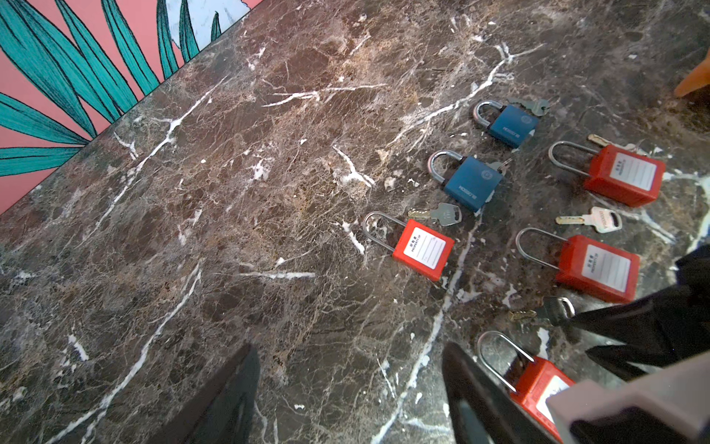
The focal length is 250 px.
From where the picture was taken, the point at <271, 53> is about 0.375 m away.
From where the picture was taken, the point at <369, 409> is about 0.214 m away.
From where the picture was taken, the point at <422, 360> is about 0.220 m away.
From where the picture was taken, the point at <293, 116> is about 0.330 m away.
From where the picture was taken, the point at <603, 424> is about 0.098 m away.
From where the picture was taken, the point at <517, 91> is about 0.291 m away.
